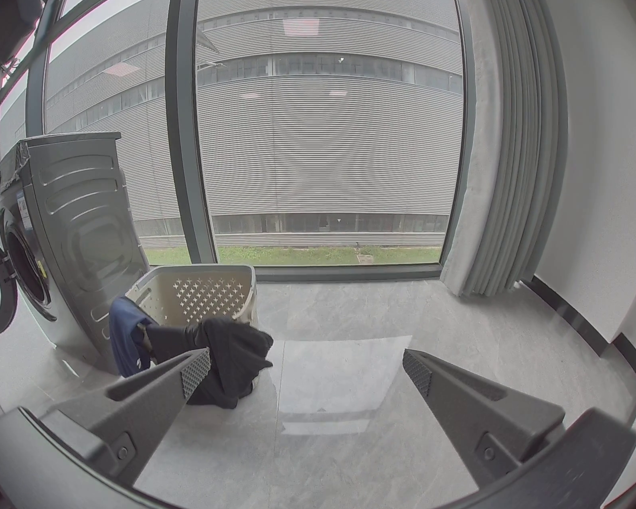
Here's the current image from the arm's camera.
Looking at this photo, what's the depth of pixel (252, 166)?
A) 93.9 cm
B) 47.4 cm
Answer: A
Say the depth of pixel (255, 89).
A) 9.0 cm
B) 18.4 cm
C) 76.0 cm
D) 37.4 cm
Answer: C
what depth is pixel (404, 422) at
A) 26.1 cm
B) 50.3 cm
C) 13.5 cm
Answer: B
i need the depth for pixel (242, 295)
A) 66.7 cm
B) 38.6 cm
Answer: A
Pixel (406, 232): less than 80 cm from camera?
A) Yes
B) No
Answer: B
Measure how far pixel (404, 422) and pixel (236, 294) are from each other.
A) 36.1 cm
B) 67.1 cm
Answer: B
